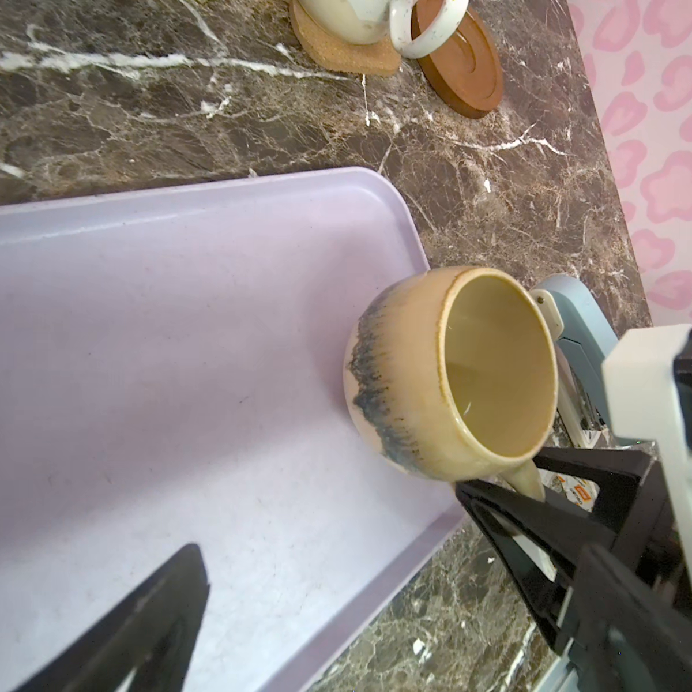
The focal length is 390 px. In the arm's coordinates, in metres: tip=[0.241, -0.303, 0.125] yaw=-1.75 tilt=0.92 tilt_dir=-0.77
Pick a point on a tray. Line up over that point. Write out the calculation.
Tray: at (96, 352)
Where the gripper would land: (240, 514)
Error right in the image ≈ -0.065 m
Error up in the image ≈ 0.065 m
Image right, in the arm's axes = (cos(yaw), sin(yaw)) = (cos(-1.75), sin(-1.75)) = (-0.178, -0.984)
Image up, in the arm's axes = (-sin(yaw), cos(yaw)) = (0.984, -0.178)
Move = error right * image right + error up * image up = -0.065 * (-0.178, -0.984) + 0.065 * (0.984, -0.178) = (0.076, 0.052) m
Target = tip + move = (0.241, -0.303) + (0.076, 0.052) = (0.317, -0.251) m
Length of the move = sqrt(0.076^2 + 0.052^2) = 0.092 m
Lined up before the move (within 0.02 m)? 0.092 >= 0.02, so no
